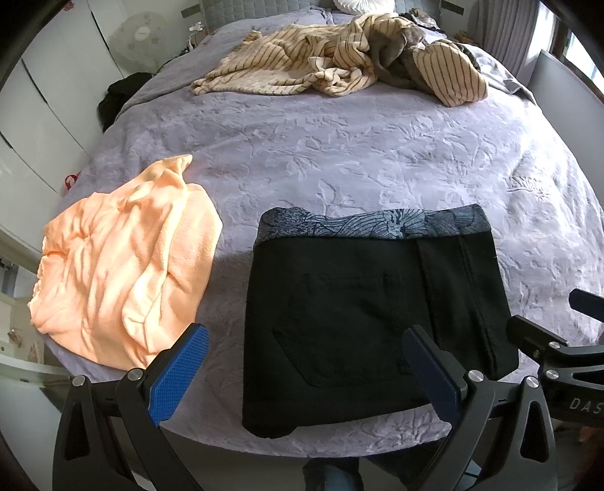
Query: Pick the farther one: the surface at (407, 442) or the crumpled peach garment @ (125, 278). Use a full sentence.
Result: Between the surface at (407, 442) and the crumpled peach garment @ (125, 278), the one lying at greater depth is the crumpled peach garment @ (125, 278).
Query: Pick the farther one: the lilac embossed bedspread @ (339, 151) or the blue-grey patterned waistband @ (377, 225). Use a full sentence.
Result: Between the lilac embossed bedspread @ (339, 151) and the blue-grey patterned waistband @ (377, 225), the one lying at greater depth is the lilac embossed bedspread.
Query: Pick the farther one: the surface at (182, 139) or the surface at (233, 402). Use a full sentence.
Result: Between the surface at (182, 139) and the surface at (233, 402), the one lying at greater depth is the surface at (182, 139).
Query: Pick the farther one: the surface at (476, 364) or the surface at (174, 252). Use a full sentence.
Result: Between the surface at (476, 364) and the surface at (174, 252), the one lying at greater depth is the surface at (174, 252).
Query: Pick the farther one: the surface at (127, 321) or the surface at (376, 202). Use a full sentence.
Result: Between the surface at (127, 321) and the surface at (376, 202), the one lying at greater depth is the surface at (376, 202).
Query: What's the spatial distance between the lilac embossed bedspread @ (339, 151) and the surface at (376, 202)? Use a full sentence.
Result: The direct distance between the lilac embossed bedspread @ (339, 151) and the surface at (376, 202) works out to 0.116 metres.
